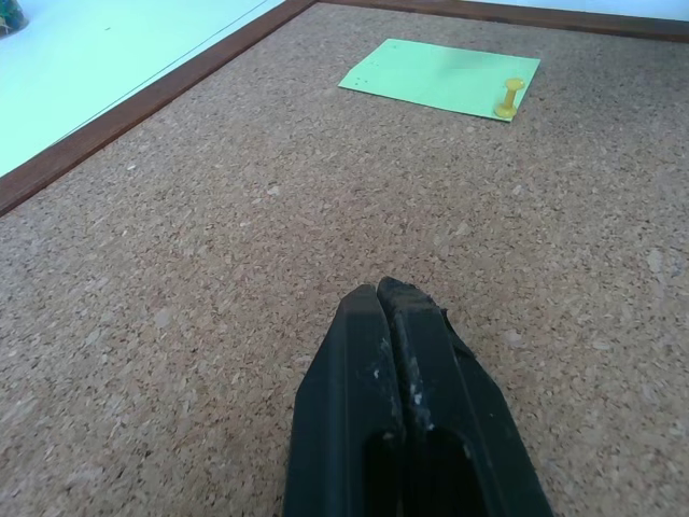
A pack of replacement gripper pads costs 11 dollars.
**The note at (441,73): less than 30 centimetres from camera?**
Yes.

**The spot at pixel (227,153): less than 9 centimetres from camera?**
No.

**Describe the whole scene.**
A black gripper with its fingers closed points out over a speckled brown cork board with a dark wooden frame. Near the far edge of the board is a piece of light green paper with a yellow pushpin at one corner. A pale surface can be seen beyond the frame.

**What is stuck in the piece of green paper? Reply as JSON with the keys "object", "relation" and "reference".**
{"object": "yellow pushpin", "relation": "in", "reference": "green paper"}

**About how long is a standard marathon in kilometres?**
About 42 kilometres

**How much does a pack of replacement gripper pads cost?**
A pack of replacement gripper pads costs 11 dollars.

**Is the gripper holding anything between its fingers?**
No, the gripper's fingers are closed with nothing between them.

